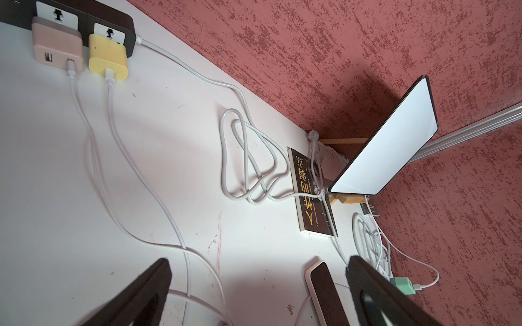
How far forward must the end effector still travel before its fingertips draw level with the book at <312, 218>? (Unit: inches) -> 10.6 inches
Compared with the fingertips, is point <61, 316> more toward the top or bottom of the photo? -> bottom
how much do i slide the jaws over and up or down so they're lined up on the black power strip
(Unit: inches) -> 8.5 inches left and 5.6 inches up
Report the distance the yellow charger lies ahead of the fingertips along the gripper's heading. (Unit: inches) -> 8.8 inches
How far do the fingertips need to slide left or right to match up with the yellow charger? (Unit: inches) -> 8.1 inches left
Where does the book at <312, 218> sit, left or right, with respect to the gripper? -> right
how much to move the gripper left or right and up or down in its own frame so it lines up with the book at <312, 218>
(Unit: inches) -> 5.0 inches right and 8.6 inches down
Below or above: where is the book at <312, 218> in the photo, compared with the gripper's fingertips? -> above
